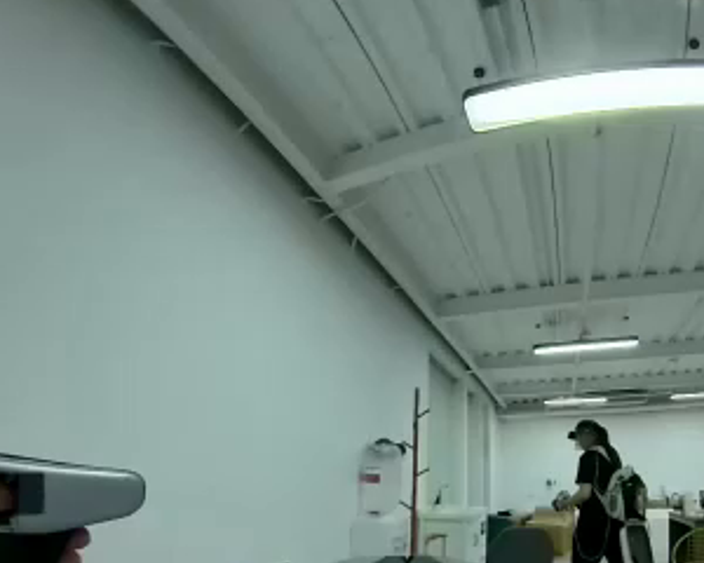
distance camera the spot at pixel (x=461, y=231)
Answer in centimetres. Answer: 279.2
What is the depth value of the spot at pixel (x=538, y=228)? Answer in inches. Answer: 102.5
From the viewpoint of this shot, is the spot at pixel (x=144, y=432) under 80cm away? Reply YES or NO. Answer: NO.
